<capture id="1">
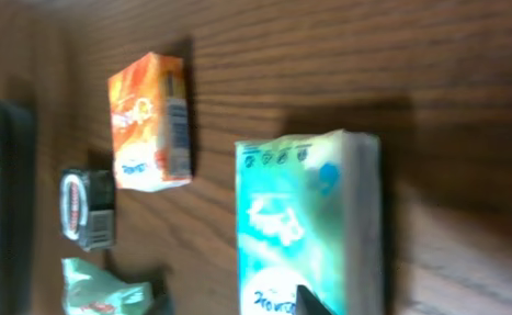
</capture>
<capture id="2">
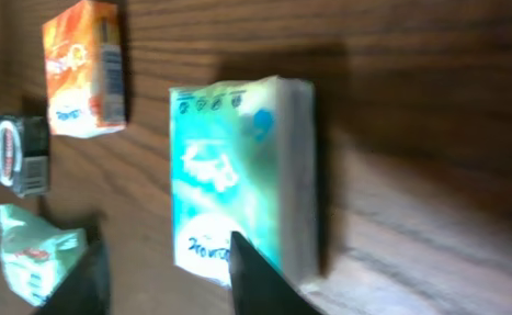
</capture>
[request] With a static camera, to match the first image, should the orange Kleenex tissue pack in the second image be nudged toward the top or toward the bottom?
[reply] toward the bottom
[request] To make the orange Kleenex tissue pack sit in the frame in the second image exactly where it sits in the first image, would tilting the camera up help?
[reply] yes
